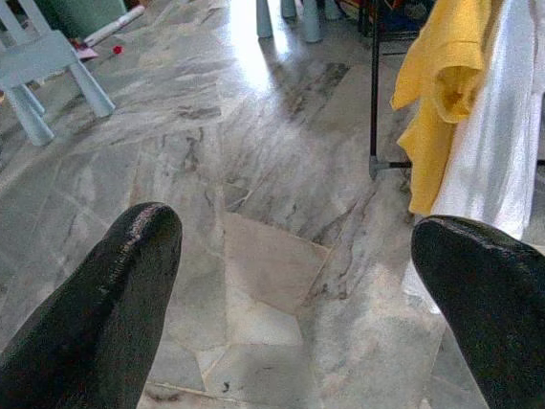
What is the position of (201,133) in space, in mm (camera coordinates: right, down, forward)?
(-250, -248, 1370)

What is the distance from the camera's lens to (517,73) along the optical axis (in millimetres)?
448

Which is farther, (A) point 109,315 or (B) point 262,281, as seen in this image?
(B) point 262,281

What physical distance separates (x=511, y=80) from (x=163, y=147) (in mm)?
1110

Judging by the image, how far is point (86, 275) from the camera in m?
0.068

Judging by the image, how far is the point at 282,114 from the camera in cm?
137.1

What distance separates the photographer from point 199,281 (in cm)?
97.6

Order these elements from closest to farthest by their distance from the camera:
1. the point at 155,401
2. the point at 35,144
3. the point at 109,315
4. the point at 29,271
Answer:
the point at 109,315, the point at 155,401, the point at 29,271, the point at 35,144

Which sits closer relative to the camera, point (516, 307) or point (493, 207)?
point (516, 307)

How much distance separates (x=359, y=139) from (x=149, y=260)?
120.6 centimetres

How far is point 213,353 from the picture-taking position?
854mm

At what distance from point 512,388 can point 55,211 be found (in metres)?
1.343

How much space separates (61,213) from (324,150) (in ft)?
2.729

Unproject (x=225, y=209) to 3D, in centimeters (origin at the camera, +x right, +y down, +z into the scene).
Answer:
(-13.6, 1.4, 111.8)

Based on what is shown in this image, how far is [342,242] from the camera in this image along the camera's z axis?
98.7 centimetres

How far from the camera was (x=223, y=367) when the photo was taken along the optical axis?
32.73 inches

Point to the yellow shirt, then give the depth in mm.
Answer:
(444, 82), 449 mm

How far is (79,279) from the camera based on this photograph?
0.067 m
